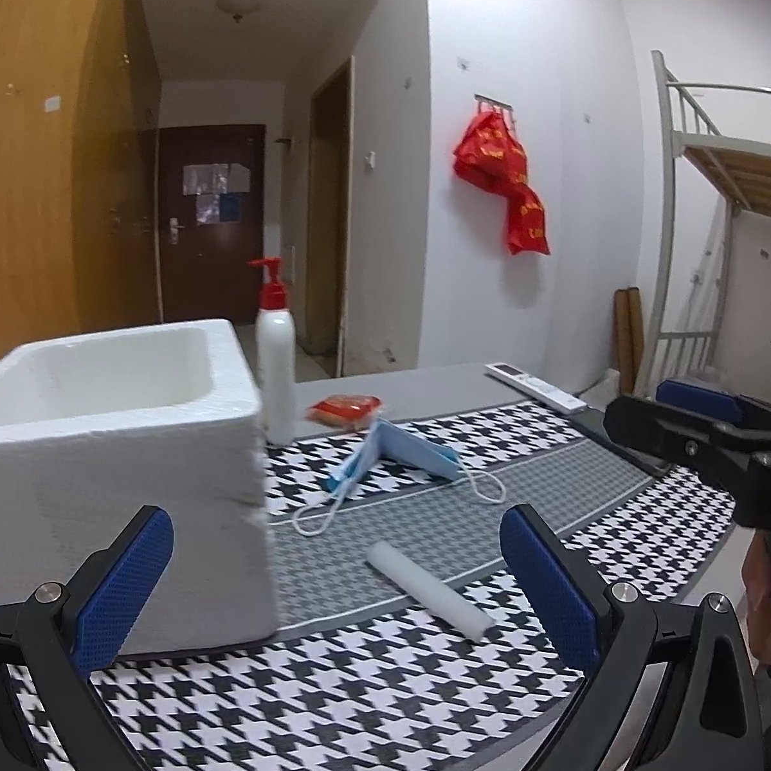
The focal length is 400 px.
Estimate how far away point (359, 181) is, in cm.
181.5
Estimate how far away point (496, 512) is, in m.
0.33
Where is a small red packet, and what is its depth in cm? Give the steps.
Position in the image: (346, 408)
Edges: (307, 412), (376, 414)
Span in pixels = √((376 − 307)² + (414 − 412)²) = 69 px
True span ≈ 8.5 cm
Depth = focal length × true span / span in pixels = 400 × 8.5 / 69 = 49.3 cm
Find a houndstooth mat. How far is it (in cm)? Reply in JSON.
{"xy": [332, 703], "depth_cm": 17.1}
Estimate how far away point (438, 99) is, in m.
1.14
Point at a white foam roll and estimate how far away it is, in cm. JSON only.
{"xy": [429, 589], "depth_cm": 23.8}
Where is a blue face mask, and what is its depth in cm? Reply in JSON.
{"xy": [418, 454], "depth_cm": 37.8}
